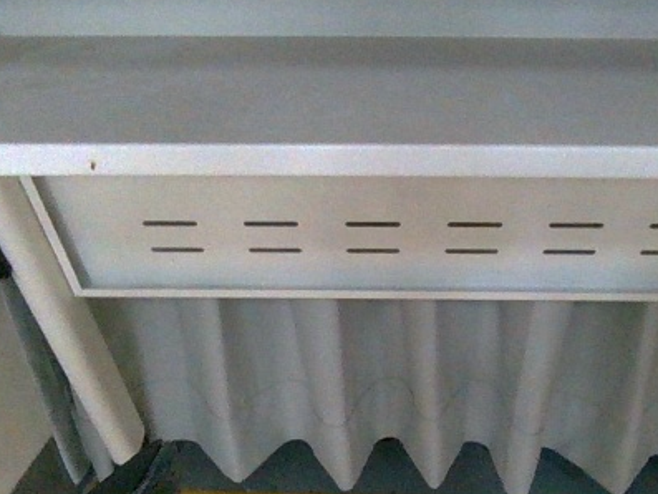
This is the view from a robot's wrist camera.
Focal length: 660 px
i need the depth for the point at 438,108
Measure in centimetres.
41.2 centimetres from the camera.
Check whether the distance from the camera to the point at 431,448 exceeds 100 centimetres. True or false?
false
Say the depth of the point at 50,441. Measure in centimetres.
The camera is 74.4 centimetres from the point at 50,441.
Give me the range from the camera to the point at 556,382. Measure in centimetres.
Estimated at 72.8 centimetres.
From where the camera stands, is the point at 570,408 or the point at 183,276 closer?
The point at 183,276, I think.
